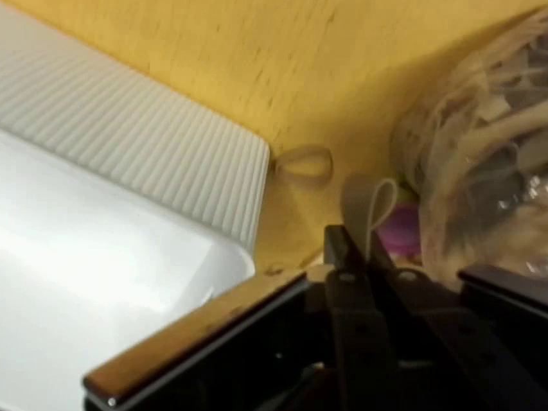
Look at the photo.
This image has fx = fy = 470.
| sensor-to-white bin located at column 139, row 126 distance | 31 centimetres |
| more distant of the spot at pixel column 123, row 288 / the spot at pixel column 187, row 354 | the spot at pixel column 123, row 288 |
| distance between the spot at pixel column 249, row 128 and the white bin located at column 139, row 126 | 11 centimetres |
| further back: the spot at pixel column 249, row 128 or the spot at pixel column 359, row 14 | the spot at pixel column 249, row 128 |
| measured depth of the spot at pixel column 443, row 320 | 10 centimetres |
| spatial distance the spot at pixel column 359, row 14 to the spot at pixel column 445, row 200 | 16 centimetres |
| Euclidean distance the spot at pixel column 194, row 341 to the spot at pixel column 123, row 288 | 45 centimetres |
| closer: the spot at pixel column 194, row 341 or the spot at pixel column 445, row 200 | the spot at pixel column 194, row 341 |
